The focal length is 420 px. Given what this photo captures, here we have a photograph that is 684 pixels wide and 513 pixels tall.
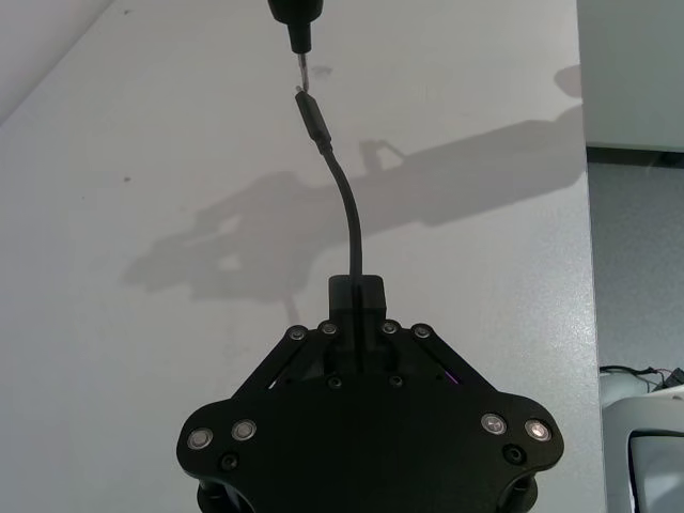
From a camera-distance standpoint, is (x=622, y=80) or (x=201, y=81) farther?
(x=622, y=80)

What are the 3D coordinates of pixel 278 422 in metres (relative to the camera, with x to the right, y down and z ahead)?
(-0.016, 0.041, 0.105)

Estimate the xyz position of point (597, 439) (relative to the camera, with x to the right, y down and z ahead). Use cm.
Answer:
(11.7, 8.3, 18.9)

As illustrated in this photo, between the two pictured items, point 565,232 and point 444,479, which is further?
point 565,232

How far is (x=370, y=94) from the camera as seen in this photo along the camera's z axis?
345 millimetres

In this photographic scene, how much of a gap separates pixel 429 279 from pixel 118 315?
21.2cm

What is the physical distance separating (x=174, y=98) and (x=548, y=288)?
37.3cm

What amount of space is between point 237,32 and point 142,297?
0.318 meters

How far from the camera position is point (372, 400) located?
0.111 metres

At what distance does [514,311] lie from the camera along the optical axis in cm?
22.9

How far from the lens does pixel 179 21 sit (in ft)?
1.665

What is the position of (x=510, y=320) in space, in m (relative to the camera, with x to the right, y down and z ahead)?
(0.092, 0.033, 0.227)

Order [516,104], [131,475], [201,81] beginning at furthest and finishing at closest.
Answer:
[201,81] → [516,104] → [131,475]

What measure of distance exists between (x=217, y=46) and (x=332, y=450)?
18.15 inches

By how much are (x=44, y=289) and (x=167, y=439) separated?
0.165m

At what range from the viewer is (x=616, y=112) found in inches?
47.08

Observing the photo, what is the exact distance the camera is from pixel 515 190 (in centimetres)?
26.7

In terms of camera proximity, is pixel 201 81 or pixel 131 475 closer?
pixel 131 475

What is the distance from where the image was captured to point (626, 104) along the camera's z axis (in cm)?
115.8

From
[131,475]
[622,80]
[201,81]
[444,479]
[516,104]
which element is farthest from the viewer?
[622,80]

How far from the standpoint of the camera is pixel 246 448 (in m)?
0.099

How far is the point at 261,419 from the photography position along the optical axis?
0.350 ft

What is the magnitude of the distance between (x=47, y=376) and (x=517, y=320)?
0.994ft
